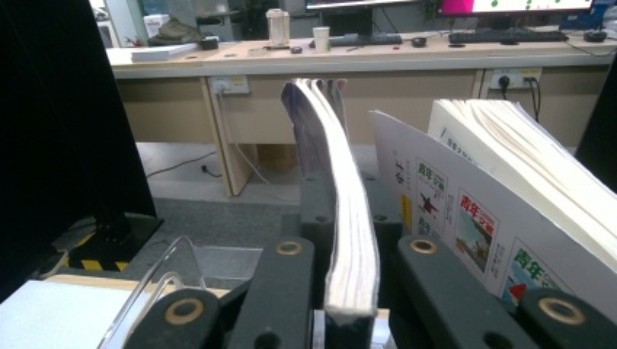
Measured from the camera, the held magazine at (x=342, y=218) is 0.08 meters away.
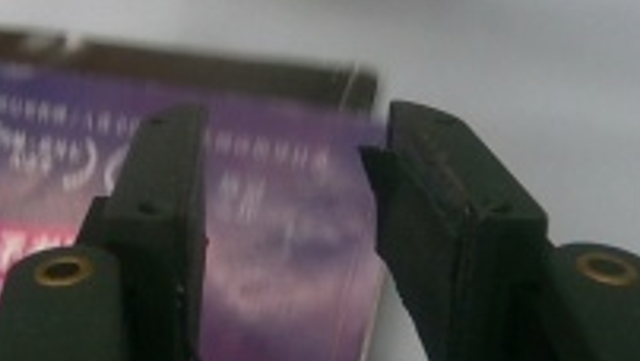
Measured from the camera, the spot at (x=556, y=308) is 0.07 meters away.
